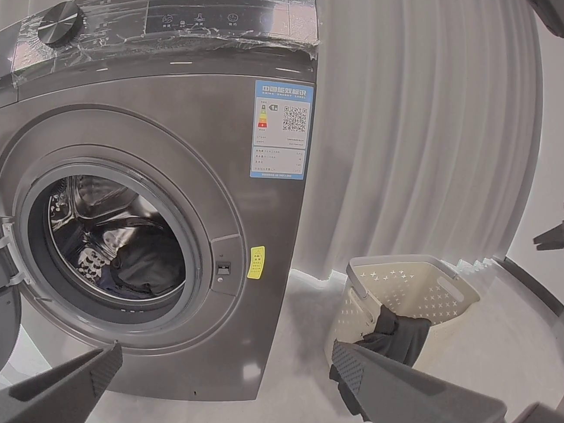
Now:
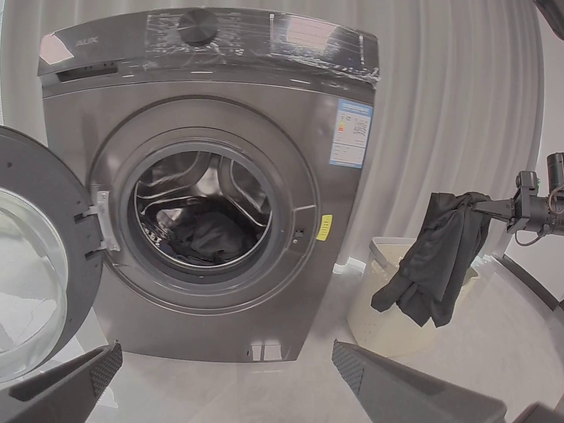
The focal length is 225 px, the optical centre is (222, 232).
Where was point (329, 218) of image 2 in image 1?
[260, 250]
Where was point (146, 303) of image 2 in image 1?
[74, 338]
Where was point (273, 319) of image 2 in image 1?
[215, 362]
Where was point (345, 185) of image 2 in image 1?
[277, 205]
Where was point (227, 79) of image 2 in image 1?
[97, 80]
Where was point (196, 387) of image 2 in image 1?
out of view
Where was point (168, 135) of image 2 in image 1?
[49, 158]
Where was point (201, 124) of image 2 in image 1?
[79, 141]
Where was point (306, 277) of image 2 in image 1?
[243, 320]
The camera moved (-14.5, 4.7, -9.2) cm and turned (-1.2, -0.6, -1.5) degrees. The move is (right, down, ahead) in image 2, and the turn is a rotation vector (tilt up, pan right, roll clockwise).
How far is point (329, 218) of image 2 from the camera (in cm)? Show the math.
Match in image 1: (260, 250)
Lens distortion: too large to triangulate
Estimated depth ≈ 40.0 cm
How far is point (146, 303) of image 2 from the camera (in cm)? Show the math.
Match in image 1: (74, 338)
Lens distortion: too large to triangulate
Estimated depth ≈ 51.2 cm
